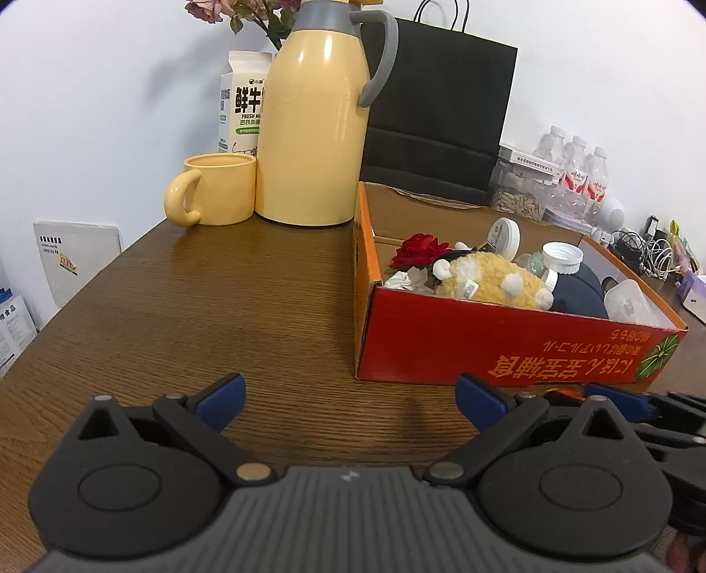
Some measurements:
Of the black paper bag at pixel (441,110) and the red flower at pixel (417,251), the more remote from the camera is the black paper bag.
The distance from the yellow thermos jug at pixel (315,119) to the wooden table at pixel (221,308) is 23.2 centimetres.
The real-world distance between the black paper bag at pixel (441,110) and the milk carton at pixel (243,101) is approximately 29.6 centimetres.
